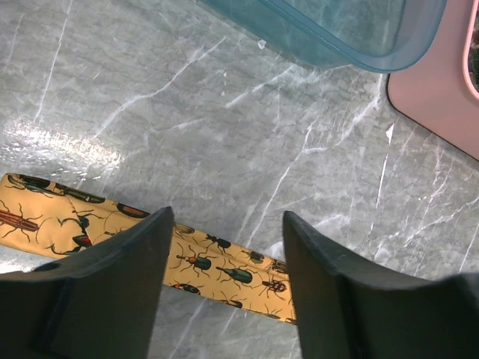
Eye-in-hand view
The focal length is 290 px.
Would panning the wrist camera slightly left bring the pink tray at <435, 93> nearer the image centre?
No.

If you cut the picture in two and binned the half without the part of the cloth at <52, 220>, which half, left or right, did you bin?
Right.

